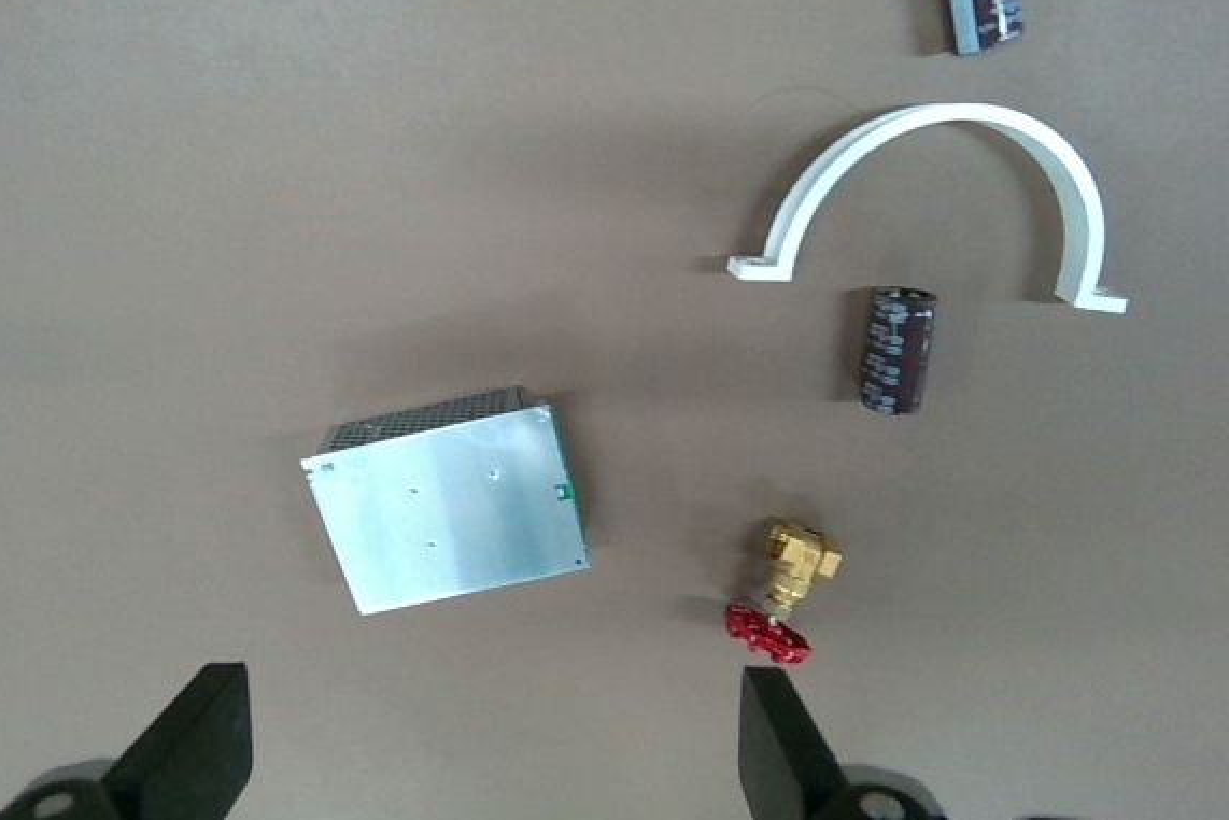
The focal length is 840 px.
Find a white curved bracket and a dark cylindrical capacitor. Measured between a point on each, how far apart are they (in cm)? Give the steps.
White curved bracket: at (1079, 194), depth ≈ 39.8 cm
Dark cylindrical capacitor: at (900, 310), depth ≈ 41.6 cm
Difference in the image plane ≈ 9.6 cm
Depth difference = 41.6 - 39.8 = 1.8 cm
Straight-line distance = √(difference in the image plane² + depth difference²) = √(9.6² + 1.8²) = 9.8 cm
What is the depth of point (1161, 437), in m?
0.471
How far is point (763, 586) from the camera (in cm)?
50.2
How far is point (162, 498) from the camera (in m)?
0.474
